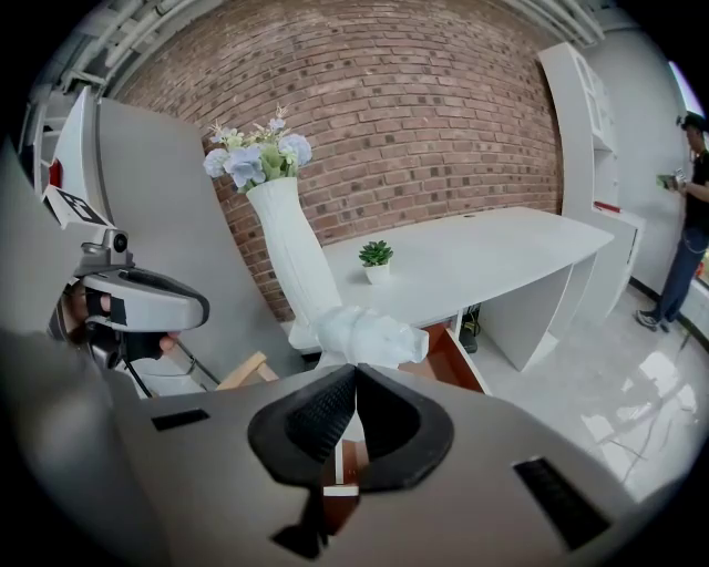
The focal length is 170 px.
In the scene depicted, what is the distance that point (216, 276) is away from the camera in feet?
1.768

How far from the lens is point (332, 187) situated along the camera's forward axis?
68.2 centimetres

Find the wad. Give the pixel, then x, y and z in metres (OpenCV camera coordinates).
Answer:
[371,332], at (0.011, 0.037, 0.122)

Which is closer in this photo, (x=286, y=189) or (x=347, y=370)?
(x=347, y=370)

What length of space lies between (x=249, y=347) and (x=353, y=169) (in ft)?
2.941

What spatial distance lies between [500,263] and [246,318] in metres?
0.916

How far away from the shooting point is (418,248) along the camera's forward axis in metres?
0.487

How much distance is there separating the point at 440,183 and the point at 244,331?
113.1 cm

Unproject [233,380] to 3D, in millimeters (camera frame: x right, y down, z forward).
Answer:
(-261, 206, 277)

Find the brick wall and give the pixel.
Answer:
[421, 111]

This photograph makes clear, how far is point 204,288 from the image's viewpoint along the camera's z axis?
468 millimetres

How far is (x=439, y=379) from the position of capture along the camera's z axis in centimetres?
37.5

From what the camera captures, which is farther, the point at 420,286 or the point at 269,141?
the point at 420,286

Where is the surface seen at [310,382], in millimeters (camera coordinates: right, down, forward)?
(-23, 51, 76)

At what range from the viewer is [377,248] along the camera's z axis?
1.085ft

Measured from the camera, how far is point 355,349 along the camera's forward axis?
0.119 meters

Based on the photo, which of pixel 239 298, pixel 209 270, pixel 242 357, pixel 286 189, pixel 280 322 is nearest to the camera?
pixel 286 189

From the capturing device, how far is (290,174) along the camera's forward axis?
0.203 metres

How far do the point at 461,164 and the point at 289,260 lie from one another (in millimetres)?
936
